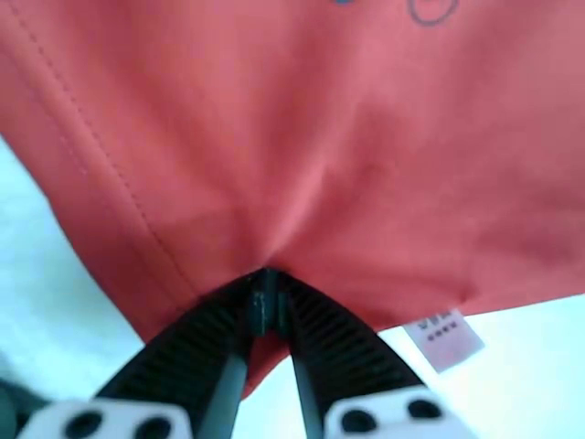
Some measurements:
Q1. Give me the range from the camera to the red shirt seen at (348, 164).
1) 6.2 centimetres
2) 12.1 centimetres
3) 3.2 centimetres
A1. 2) 12.1 centimetres

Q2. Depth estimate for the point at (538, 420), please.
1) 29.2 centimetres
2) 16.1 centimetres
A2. 2) 16.1 centimetres

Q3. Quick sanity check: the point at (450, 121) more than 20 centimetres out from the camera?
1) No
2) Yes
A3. 1) No

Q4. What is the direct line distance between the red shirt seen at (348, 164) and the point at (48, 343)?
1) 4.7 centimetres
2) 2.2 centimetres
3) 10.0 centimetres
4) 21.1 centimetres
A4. 3) 10.0 centimetres

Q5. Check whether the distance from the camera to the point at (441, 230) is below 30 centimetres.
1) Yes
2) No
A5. 1) Yes

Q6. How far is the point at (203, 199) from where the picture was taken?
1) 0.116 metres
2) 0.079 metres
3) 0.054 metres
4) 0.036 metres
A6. 1) 0.116 metres

